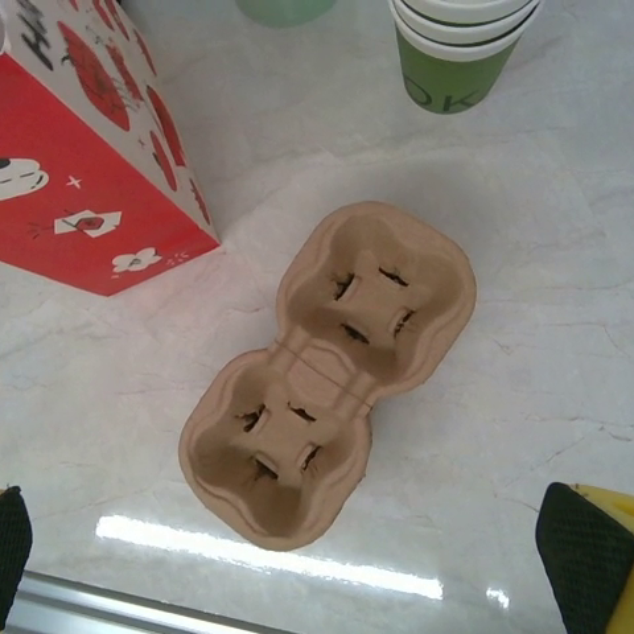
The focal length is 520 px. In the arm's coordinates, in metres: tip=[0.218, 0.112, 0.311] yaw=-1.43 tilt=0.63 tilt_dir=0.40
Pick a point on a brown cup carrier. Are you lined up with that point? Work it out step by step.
Brown cup carrier: at (325, 370)
Going straight down, the gripper lands at: (349, 430)
Gap right in the picture: about -0.013 m
Gap up in the picture: about 0.035 m
Picture right, in the arm's axes = (cos(yaw), sin(yaw)) = (cos(-1.43), sin(-1.43)) = (0.140, -0.990)
Picture up, in the arm's axes = (-sin(yaw), cos(yaw)) = (0.990, 0.140)
Move = gap right * picture right + gap up * picture up = -0.013 * (0.140, -0.990) + 0.035 * (0.990, 0.140) = (0.033, 0.018) m
Target = tip + move = (0.218, 0.112) + (0.033, 0.018) = (0.251, 0.130) m
Distance to move = sqrt(0.033^2 + 0.018^2) = 0.038 m
Lined up (within 0.02 m)? 0.038 >= 0.02, so no
